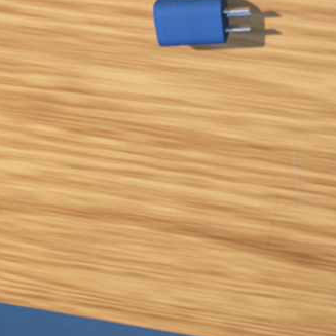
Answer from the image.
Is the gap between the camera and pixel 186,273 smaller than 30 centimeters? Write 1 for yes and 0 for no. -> 0
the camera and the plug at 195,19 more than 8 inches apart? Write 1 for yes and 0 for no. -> 1
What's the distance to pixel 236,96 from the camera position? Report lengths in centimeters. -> Approx. 43.6 centimeters
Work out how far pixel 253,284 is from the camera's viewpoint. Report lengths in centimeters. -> Approx. 54.9 centimeters
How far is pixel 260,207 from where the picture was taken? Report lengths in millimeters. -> Approx. 493 millimeters
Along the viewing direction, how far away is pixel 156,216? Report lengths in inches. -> Approx. 20.6 inches
